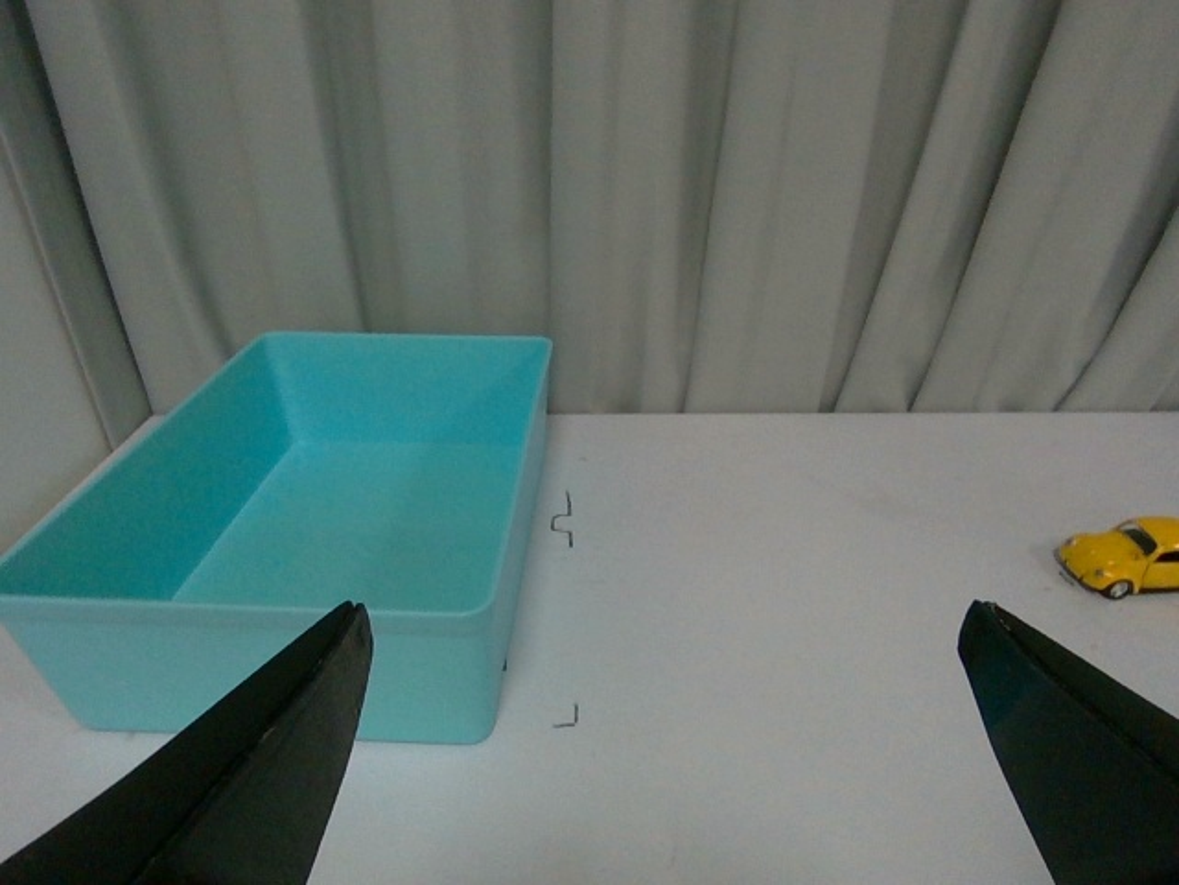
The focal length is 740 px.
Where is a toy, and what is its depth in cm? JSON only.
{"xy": [1124, 555], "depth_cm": 46.4}
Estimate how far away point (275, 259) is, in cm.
55.5
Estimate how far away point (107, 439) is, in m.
0.599
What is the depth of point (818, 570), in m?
0.500
